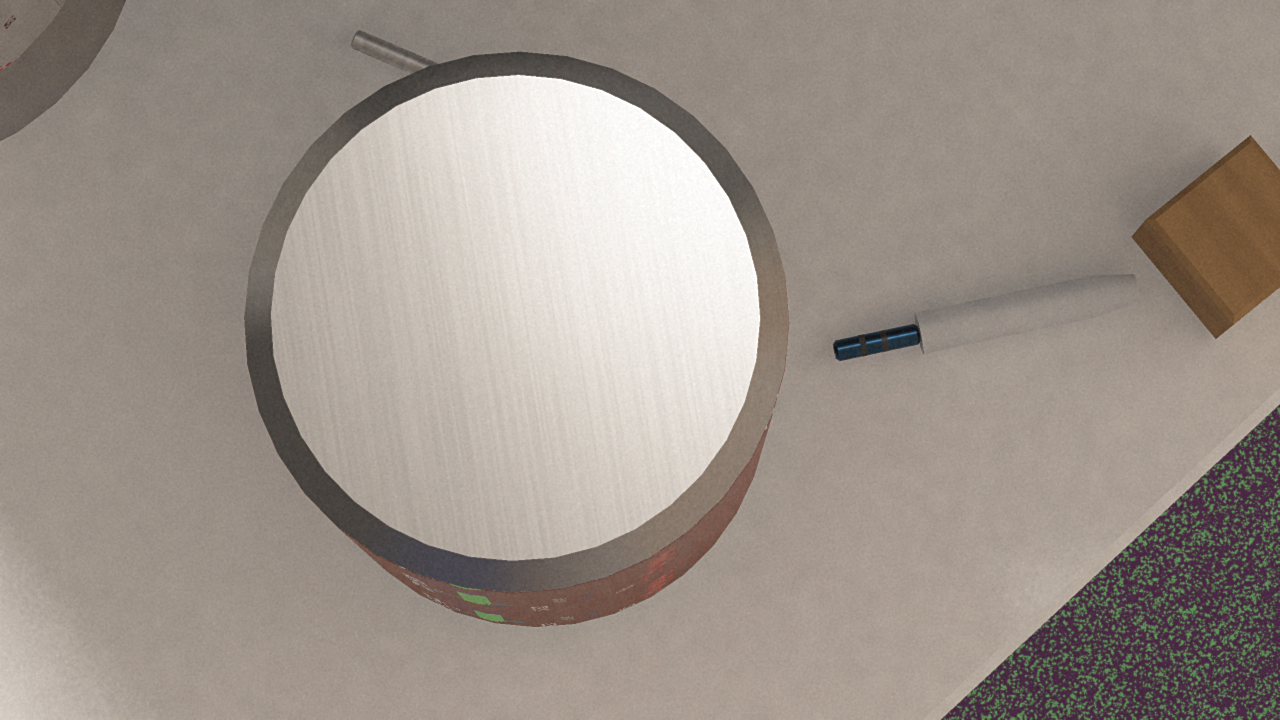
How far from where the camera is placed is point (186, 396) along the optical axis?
2.134 ft

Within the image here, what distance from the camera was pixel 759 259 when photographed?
0.54 meters

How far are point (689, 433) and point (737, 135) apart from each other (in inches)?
4.93

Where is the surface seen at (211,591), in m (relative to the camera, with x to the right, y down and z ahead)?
(-0.069, 0.037, 0.647)

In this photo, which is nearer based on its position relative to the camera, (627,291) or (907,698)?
(627,291)

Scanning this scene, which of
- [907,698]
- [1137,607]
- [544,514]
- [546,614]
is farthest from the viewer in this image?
[1137,607]

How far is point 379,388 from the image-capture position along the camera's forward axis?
54.0cm

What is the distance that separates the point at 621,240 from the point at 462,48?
12.3cm

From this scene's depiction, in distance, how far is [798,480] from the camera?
0.65m

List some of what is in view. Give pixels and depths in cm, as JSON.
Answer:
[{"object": "can", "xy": [520, 335], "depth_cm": 54.0}]

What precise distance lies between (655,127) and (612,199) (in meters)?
0.01

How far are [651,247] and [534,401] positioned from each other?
26mm

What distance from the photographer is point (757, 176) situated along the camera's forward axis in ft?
2.15

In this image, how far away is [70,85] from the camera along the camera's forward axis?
655 millimetres

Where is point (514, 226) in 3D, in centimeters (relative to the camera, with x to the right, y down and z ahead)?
(-1.7, -1.8, 54.2)

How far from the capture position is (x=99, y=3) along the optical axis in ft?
2.10

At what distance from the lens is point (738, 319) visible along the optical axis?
54.1cm

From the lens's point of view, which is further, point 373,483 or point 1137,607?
point 1137,607
